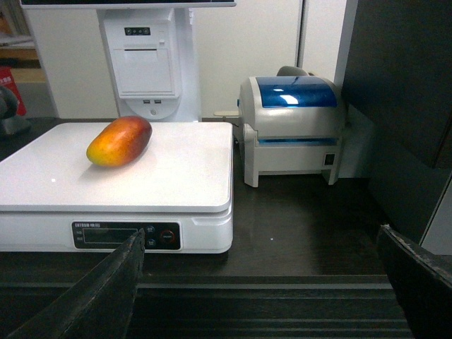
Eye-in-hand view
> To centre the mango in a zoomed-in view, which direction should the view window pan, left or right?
left
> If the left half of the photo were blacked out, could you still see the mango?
no
